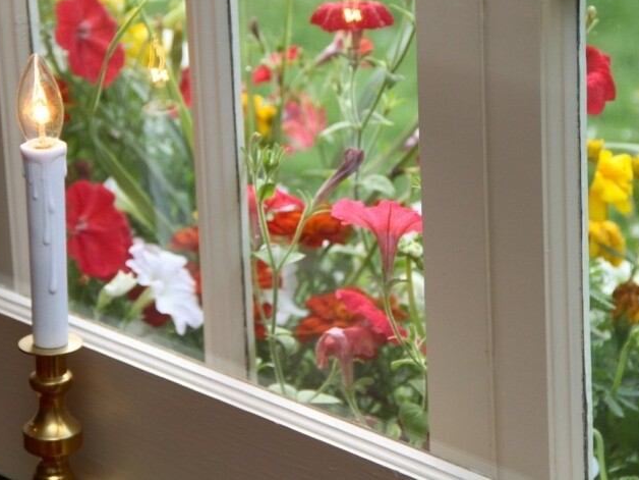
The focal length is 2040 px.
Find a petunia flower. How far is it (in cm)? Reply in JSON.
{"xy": [96, 230], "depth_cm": 147.8}
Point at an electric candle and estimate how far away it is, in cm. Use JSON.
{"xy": [44, 201], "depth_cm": 132.5}
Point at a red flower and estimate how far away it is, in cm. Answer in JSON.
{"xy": [88, 36], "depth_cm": 145.9}
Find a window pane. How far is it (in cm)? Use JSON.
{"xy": [315, 146], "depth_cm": 134.3}
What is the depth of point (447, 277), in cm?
123.9
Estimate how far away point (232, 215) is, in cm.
137.2
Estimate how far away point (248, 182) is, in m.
1.362
